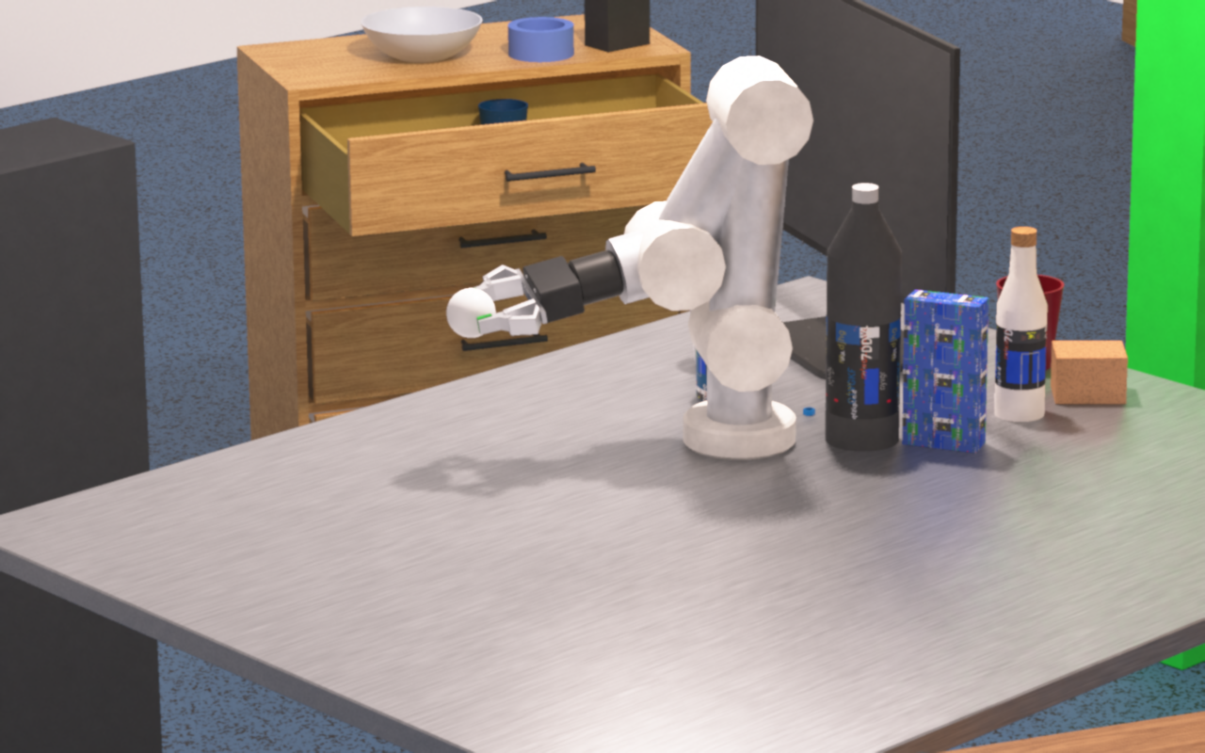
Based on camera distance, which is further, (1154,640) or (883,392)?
(883,392)

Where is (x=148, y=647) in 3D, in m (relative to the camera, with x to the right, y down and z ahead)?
(-0.640, 0.381, 5.791)

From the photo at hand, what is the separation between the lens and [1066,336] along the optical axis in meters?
7.908

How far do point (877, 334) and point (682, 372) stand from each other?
400mm

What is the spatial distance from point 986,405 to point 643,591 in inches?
24.65

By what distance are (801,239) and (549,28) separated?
1325 millimetres

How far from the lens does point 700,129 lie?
20.580ft

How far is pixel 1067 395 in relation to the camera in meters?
4.995

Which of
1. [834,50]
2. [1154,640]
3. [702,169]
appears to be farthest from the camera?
[834,50]

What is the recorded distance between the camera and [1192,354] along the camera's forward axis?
20.187ft

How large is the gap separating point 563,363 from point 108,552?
0.822m

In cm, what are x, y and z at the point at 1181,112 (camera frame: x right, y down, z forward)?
(85.5, -39.0, 606.3)

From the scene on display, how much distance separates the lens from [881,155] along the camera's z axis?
16.534 feet

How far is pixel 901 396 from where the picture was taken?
5.032 metres

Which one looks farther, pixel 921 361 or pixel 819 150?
pixel 819 150

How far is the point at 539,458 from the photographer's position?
4.826 metres

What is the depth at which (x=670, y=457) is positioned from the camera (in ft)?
15.832
